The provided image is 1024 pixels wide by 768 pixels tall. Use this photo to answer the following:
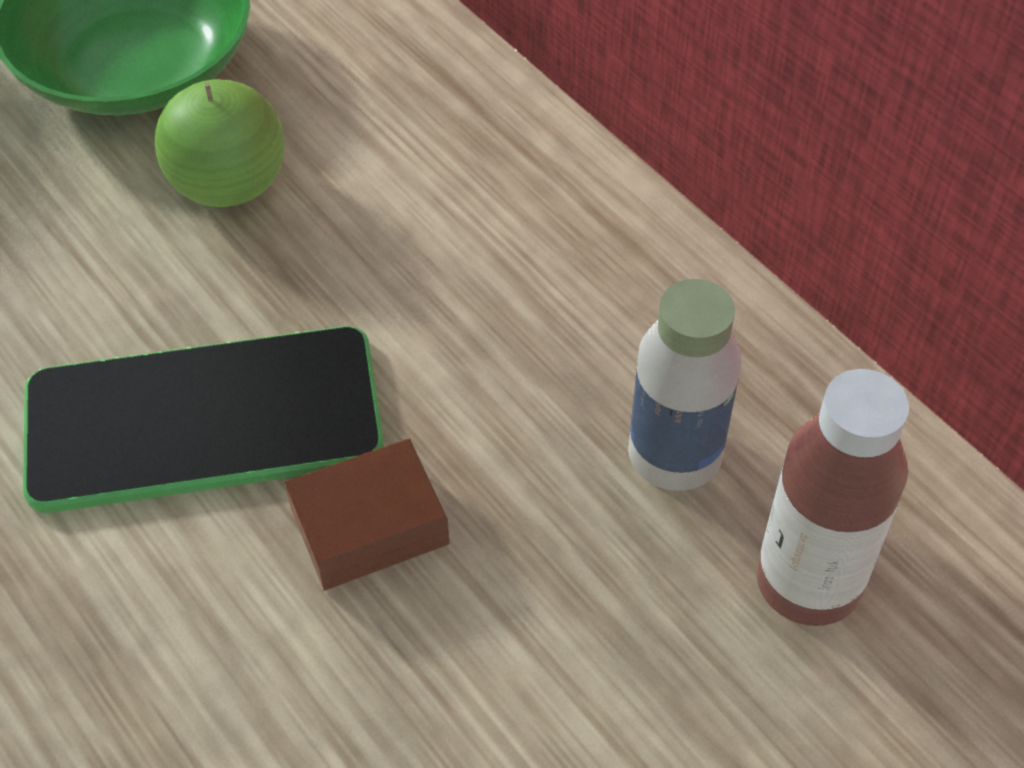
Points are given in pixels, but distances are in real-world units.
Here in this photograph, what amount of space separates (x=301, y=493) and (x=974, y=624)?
0.29 meters

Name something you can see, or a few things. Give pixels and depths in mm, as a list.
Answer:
- bowl (118, 49): 843 mm
- bottle (685, 387): 618 mm

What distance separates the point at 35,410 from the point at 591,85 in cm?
59.8

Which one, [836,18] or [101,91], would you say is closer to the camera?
[101,91]

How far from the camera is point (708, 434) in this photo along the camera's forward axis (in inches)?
25.41

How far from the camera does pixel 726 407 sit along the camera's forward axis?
63.8 cm

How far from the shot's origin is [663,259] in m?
0.76

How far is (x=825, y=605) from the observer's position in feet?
2.05

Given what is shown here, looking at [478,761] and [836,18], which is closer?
[478,761]

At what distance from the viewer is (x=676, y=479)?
2.201 feet

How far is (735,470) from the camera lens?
0.69 metres

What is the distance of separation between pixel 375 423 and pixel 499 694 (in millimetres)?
141

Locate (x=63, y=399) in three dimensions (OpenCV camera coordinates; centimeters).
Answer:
(-20.6, 0.7, 69.9)

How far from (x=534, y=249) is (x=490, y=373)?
0.08m

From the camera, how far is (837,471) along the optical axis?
55.7 cm

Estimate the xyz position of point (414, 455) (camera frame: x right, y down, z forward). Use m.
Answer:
(-0.042, 0.031, 0.661)

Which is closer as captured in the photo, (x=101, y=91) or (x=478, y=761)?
(x=478, y=761)

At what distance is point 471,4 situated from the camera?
125.5 cm
